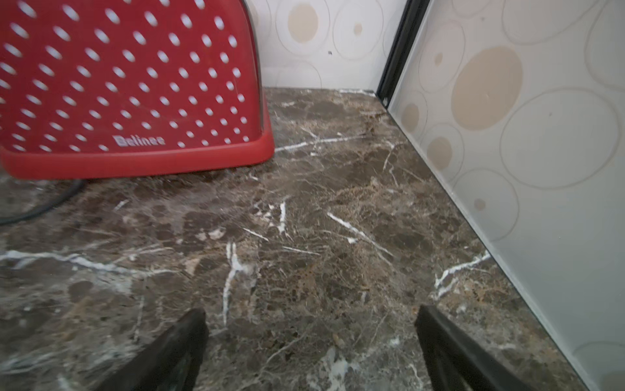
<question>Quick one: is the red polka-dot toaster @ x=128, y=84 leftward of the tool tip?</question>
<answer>yes</answer>
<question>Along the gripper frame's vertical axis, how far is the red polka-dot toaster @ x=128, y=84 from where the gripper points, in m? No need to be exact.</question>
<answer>up 0.08 m</answer>
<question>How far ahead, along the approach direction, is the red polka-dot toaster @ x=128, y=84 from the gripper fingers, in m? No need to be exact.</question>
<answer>0.14 m</answer>
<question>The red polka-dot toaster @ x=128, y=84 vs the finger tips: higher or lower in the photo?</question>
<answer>higher</answer>
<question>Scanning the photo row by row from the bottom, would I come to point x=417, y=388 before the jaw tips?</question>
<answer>yes</answer>
